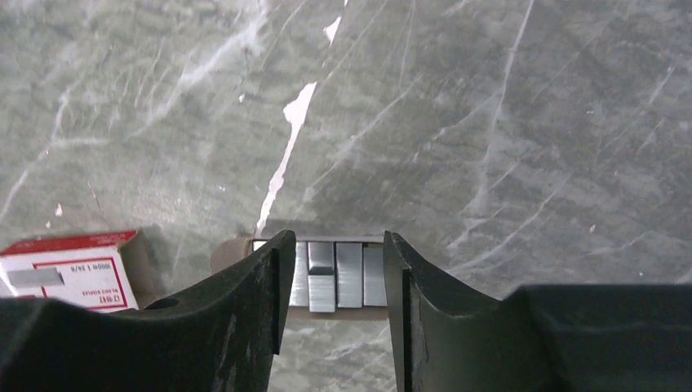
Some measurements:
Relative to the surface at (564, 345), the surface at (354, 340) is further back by 158 mm.
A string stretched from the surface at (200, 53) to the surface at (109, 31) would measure 43 mm.
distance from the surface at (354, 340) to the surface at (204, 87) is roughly 147 mm
